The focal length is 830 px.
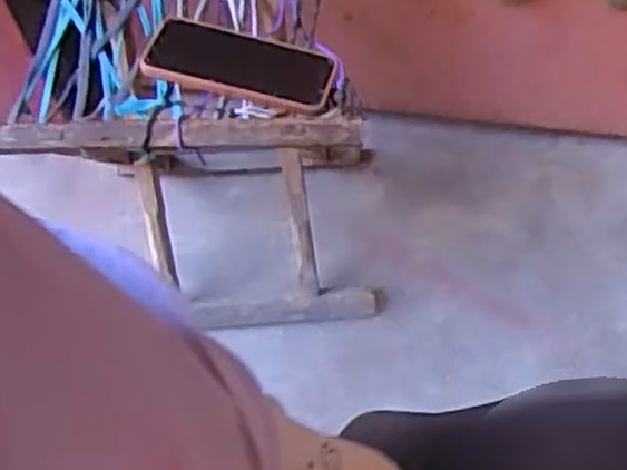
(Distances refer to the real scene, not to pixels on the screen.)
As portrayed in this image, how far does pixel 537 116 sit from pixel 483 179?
11.0cm

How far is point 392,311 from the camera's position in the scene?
96.0cm

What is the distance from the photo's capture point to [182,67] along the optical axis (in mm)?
776

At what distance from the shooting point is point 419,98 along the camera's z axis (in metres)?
1.091

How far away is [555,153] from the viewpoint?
1070 mm

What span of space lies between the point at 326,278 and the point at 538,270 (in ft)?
0.852

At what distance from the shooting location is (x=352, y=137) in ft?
2.312

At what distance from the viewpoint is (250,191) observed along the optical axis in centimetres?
108.2

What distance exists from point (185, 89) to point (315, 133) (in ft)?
0.465

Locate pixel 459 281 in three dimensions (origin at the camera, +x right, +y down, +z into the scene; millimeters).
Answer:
(177, 56, 986)

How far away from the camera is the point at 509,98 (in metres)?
1.056

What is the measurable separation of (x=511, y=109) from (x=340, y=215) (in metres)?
0.267

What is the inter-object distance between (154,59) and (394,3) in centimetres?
32.3

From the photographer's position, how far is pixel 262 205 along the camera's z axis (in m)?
1.068

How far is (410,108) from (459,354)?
0.359 metres

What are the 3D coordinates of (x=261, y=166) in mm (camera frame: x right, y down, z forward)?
(-66, -90, 1096)

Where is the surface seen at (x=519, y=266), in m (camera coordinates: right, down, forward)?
(0.253, 0.039, 0.990)

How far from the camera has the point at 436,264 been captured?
1.003 metres

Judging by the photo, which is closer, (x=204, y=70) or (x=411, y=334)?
(x=204, y=70)

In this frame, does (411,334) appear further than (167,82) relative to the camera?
Yes

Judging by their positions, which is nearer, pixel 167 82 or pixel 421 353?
pixel 167 82
